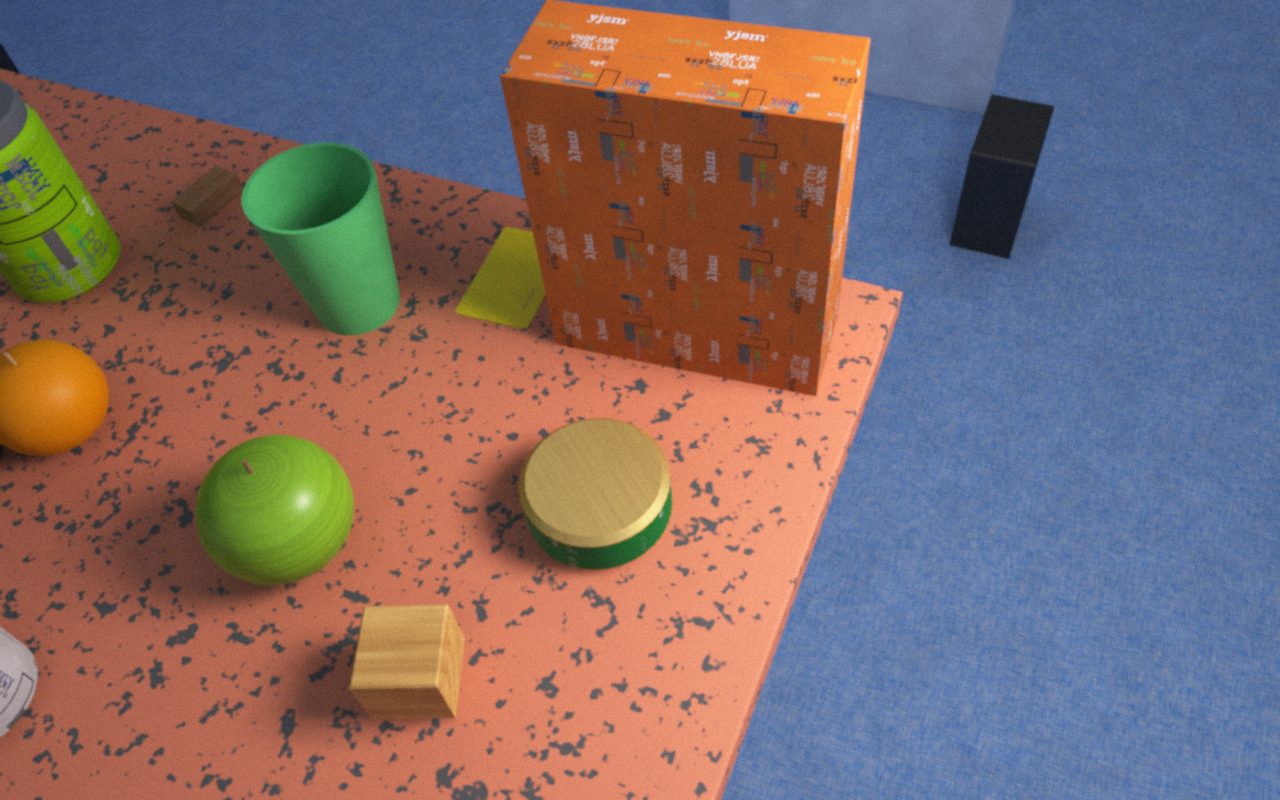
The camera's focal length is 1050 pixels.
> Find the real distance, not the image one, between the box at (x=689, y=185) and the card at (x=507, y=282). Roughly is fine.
It comes to 22 centimetres.
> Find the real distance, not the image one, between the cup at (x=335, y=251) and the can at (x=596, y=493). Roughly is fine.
It comes to 22 centimetres.
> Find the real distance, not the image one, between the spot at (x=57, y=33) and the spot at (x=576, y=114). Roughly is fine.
It comes to 268 centimetres.
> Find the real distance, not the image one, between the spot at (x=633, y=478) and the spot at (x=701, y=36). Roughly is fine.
It comes to 23 centimetres.
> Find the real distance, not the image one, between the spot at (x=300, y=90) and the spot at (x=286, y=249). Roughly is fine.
It comes to 200 centimetres.
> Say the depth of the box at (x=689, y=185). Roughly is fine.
Maybe 54 centimetres.
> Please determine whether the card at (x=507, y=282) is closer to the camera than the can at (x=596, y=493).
no
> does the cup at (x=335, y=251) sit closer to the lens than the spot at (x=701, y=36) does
no
